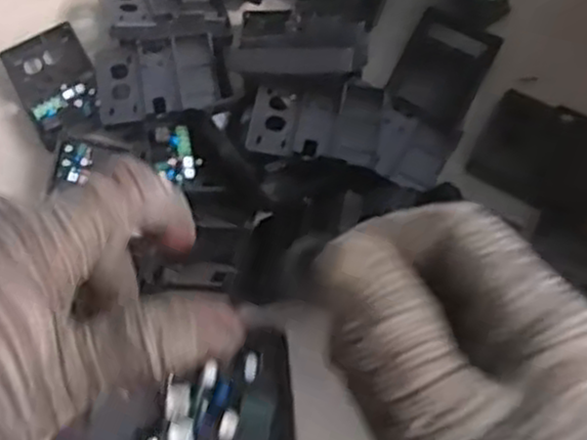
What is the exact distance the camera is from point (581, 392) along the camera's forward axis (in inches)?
8.90

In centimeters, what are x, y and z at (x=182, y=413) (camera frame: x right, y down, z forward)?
(-4.1, 7.0, 28.8)

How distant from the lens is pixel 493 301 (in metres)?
0.242

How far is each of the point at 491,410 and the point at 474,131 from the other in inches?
26.36

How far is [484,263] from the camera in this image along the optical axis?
9.75 inches

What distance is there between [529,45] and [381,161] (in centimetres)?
22.6

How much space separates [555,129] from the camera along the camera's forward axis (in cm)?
81.3

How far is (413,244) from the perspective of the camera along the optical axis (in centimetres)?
26.0

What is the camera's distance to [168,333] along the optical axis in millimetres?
253

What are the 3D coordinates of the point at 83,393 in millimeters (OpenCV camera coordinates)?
(-67, 55, 245)

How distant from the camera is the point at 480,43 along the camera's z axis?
2.862 feet

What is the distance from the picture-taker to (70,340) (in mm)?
245

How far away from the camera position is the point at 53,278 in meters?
0.237

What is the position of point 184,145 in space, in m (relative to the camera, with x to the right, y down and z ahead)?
(-0.109, -0.074, 0.771)
